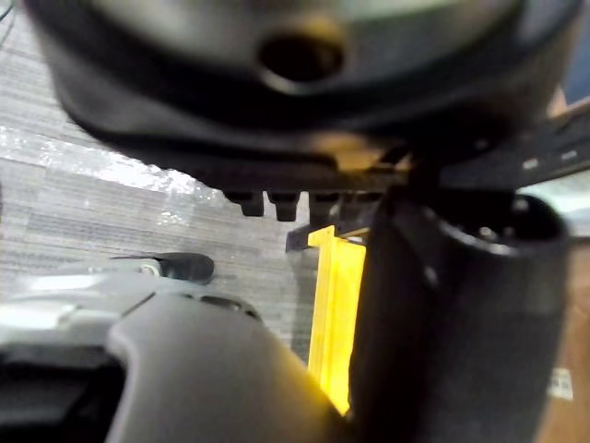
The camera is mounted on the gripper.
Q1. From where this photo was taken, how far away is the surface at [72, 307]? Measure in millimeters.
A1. 69 mm.

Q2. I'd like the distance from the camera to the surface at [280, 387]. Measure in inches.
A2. 2.5 in.

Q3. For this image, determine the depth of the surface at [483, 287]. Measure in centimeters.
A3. 4.5 cm.

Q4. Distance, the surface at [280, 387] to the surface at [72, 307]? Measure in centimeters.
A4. 5.5 cm.

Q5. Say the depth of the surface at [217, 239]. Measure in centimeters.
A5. 62.6 cm.

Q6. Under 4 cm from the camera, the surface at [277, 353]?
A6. No.

